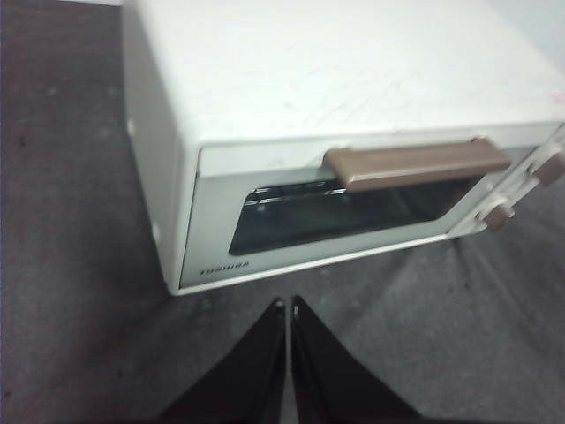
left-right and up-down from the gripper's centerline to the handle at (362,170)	4.1 centimeters right, 1.5 centimeters up
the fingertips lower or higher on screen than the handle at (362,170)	lower
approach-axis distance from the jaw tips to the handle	10.4 centimeters
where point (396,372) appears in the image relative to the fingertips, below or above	below
